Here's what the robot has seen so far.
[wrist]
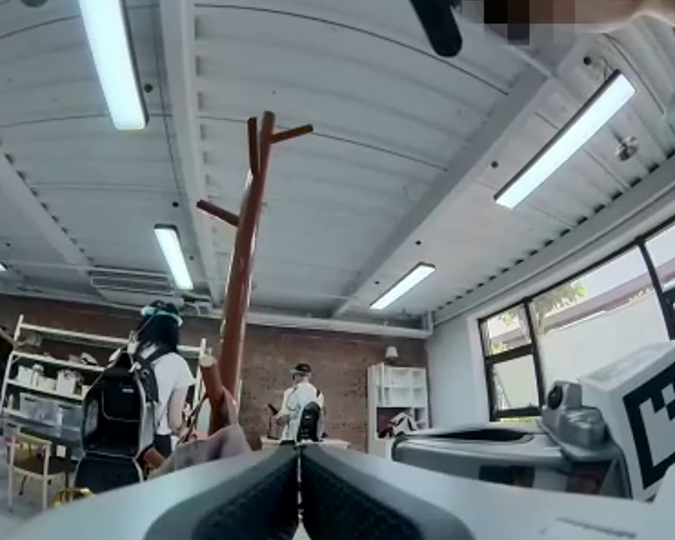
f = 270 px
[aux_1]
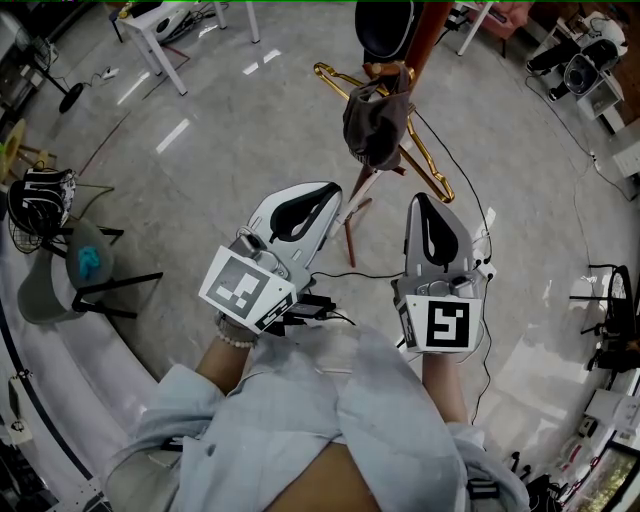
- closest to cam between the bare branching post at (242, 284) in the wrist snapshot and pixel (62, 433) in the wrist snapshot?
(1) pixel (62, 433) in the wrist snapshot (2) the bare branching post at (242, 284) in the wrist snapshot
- (2) the bare branching post at (242, 284) in the wrist snapshot
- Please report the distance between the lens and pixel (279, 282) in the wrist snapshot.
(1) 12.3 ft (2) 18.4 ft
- (1) 12.3 ft
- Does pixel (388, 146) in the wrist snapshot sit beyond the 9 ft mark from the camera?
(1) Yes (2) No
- (2) No
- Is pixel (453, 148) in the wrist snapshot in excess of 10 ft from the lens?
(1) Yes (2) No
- (2) No
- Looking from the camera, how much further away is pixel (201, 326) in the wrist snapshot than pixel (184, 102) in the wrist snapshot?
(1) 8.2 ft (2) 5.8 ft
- (1) 8.2 ft
